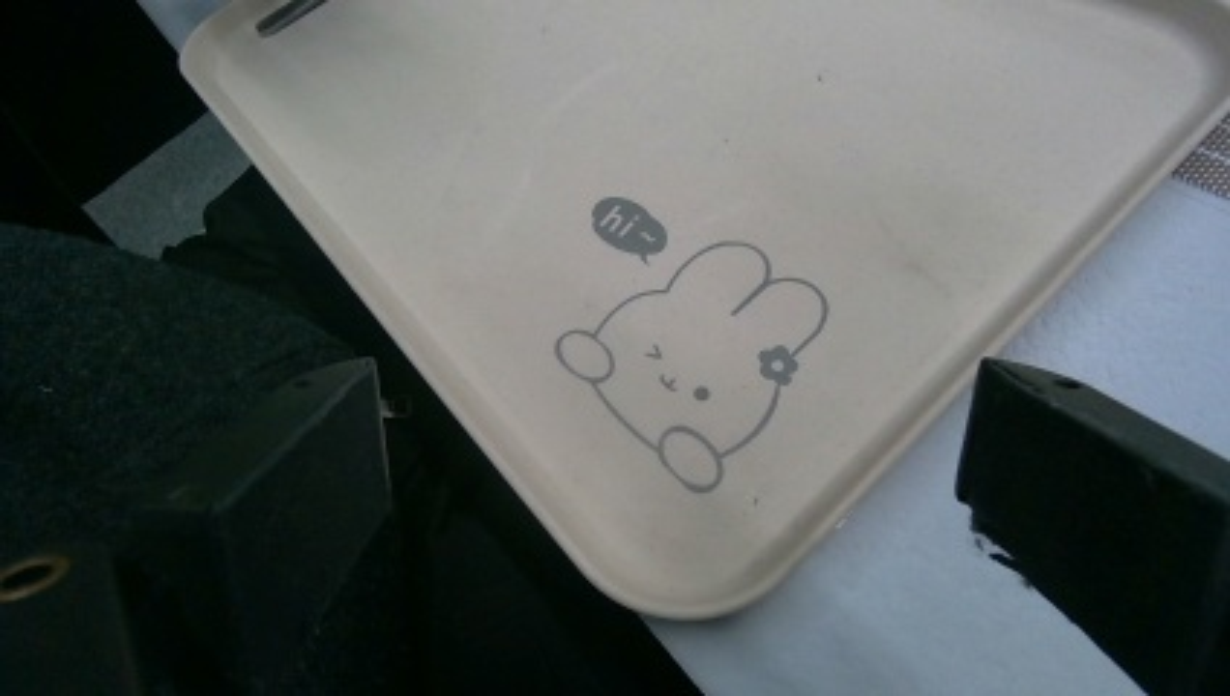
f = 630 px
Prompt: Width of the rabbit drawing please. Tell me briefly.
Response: The physical width of the rabbit drawing comes out to 6.7 cm.

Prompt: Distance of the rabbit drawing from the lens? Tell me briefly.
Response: The distance from the camera to the rabbit drawing is 19.2 cm.

